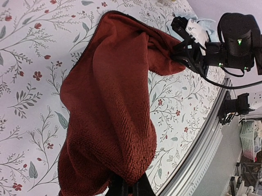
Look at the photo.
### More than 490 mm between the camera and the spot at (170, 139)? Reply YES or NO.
NO

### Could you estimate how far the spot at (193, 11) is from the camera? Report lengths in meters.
0.547

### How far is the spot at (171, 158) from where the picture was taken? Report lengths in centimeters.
34.0

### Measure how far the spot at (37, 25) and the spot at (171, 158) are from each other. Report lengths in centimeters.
44.9

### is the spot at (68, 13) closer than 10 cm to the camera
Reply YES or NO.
NO

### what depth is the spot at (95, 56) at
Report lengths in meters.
0.222

